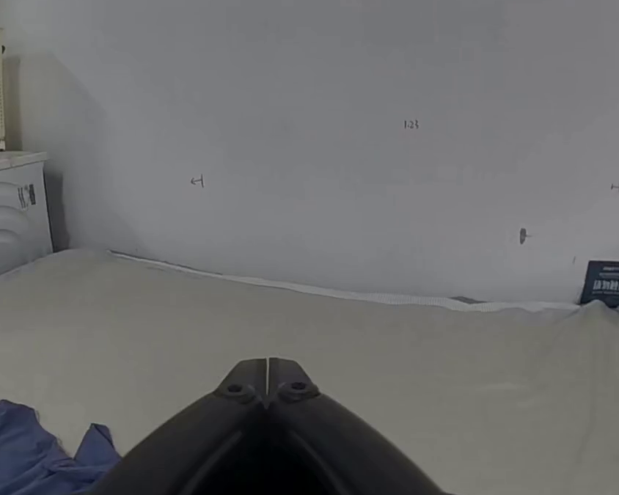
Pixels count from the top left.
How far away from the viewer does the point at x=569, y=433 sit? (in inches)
about 22.9 inches
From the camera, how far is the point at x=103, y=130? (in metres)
about 1.297 metres
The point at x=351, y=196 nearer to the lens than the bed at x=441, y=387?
no
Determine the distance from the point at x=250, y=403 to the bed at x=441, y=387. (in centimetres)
about 72.7 centimetres
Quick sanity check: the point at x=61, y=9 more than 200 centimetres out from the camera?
no
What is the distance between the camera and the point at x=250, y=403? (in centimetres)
about 9.2 centimetres
